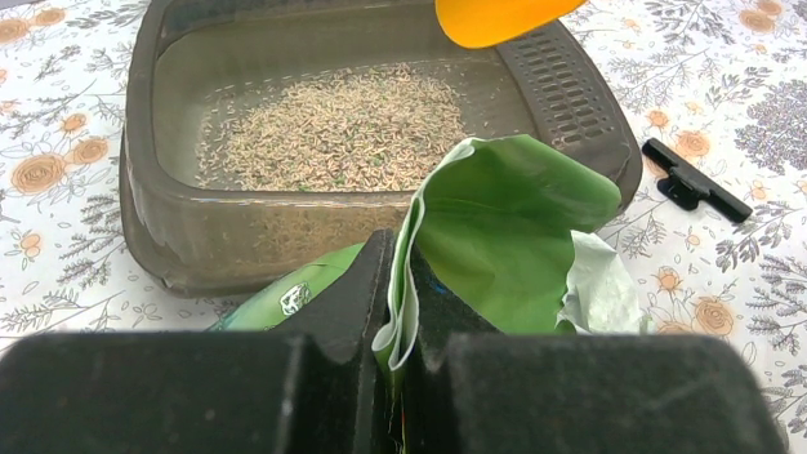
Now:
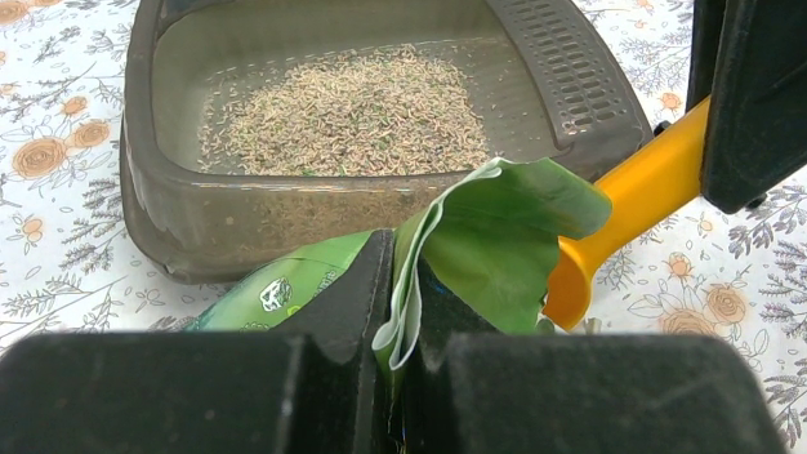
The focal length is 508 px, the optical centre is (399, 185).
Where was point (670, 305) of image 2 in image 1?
[660, 318]
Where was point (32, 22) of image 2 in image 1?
[33, 41]
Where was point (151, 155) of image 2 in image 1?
[151, 171]
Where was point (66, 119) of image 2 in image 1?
[65, 136]
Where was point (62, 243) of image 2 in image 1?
[60, 258]
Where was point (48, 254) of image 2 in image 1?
[46, 269]
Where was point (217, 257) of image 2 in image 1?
[214, 271]
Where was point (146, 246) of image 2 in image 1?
[144, 261]
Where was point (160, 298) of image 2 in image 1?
[157, 313]
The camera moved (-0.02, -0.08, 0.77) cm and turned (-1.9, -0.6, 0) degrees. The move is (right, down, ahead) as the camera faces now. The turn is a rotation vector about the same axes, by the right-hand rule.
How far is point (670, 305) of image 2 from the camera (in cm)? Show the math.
Match in image 1: (660, 318)
Lens distortion: small
Without the rotation = (660, 318) rotated by (1.9, 0.6, 0) degrees = (665, 301)
Shift in x = 665 - 670 = -5 px, too small to triangulate
Estimated depth: about 35.7 cm
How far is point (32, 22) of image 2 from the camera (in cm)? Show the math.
Match in image 1: (33, 41)
Lens distortion: small
Without the rotation = (33, 41) rotated by (1.9, 0.6, 0) degrees = (37, 24)
Shift in x = 37 - 32 = 5 px, too small to triangulate
Estimated depth: about 48.5 cm
